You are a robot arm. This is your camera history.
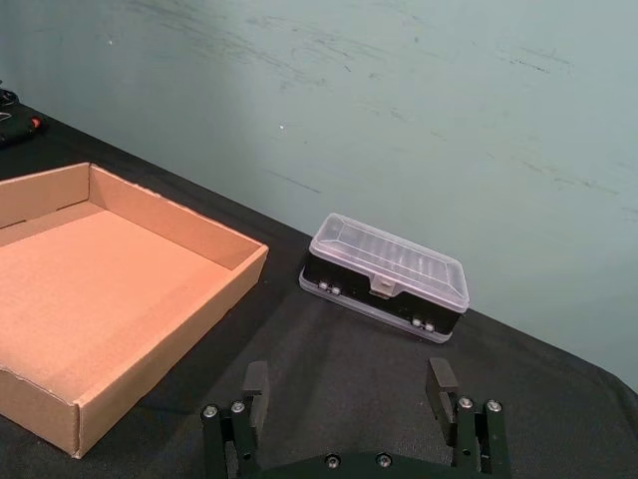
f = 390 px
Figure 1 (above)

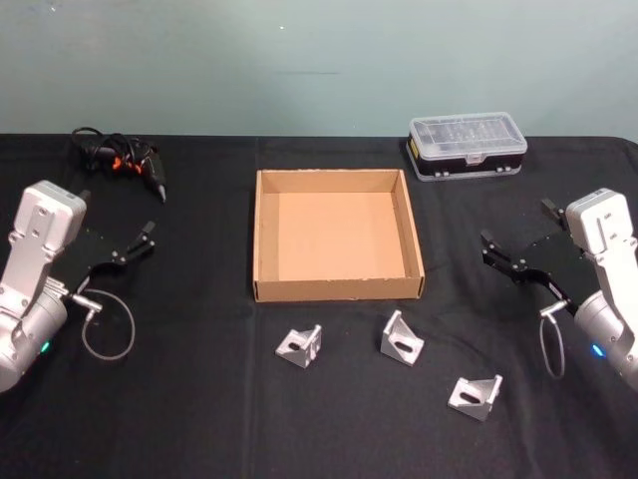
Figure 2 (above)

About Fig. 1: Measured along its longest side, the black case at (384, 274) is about 15.4 centimeters.
